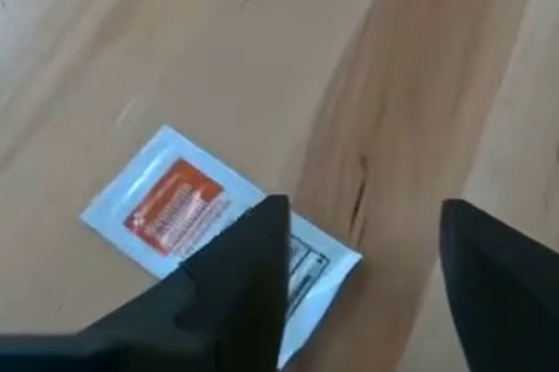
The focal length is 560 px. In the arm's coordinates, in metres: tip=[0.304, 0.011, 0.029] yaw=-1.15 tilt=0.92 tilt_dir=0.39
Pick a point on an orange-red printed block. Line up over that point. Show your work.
Orange-red printed block: pixel (182, 211)
Going straight down, the gripper lands at: (362, 277)
Offset right in the image ≈ -0.045 m
Offset up in the image ≈ 0.016 m
Image right, in the arm's axes = (cos(yaw), sin(yaw)) = (cos(-1.15), sin(-1.15)) = (0.408, -0.913)
Image up, in the arm's axes = (-sin(yaw), cos(yaw)) = (0.913, 0.408)
Move = offset right × image right + offset up × image up = -0.045 × (0.408, -0.913) + 0.016 × (0.913, 0.408) = (-0.004, 0.048) m
Target = tip + move = (0.304, 0.011) + (-0.004, 0.048) = (0.300, 0.059) m
Distance to move = √((-0.004)² + 0.048²) = 0.048 m
Already lined up (within 0.02 m)? 0.048 ≥ 0.02, so no
